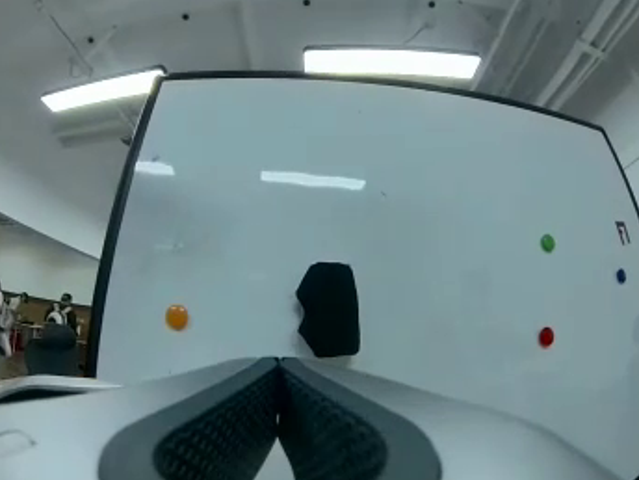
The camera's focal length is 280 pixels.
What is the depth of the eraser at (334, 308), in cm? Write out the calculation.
True span ≈ 6.4 cm
Opposite edges: (303, 311), (356, 307)
Span in pixels = √((356 - 303)² + (311 - 307)²) = 53 px
Depth = focal length · true span / span in pixels = 280 · 6.4 / 53 = 33.8 cm
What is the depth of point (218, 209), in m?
0.407
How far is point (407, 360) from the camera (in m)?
0.324
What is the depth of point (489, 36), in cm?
194.4
